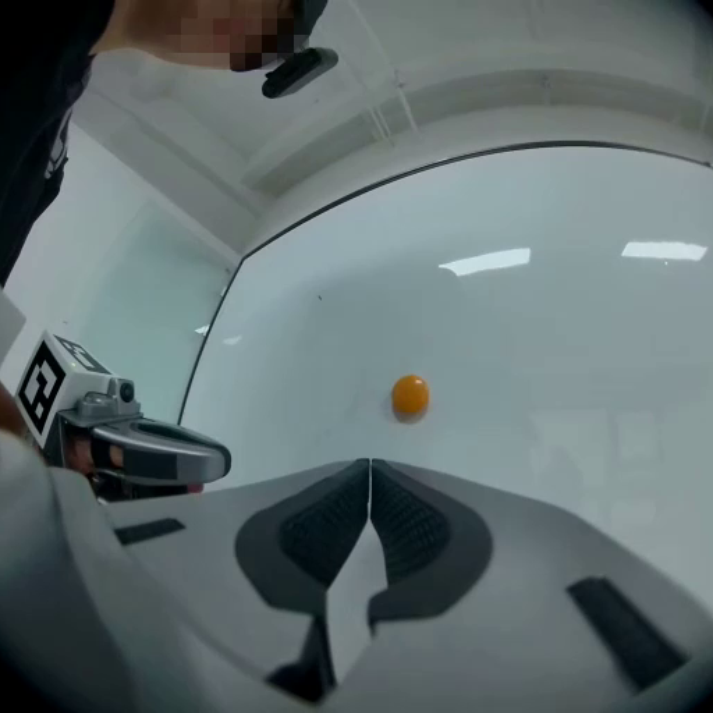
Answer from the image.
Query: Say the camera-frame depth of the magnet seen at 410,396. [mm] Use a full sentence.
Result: The magnet seen at 410,396 lies at roughly 157 mm from the camera.
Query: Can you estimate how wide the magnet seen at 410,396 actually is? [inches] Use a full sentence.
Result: The magnet seen at 410,396 has a width of 1 in.
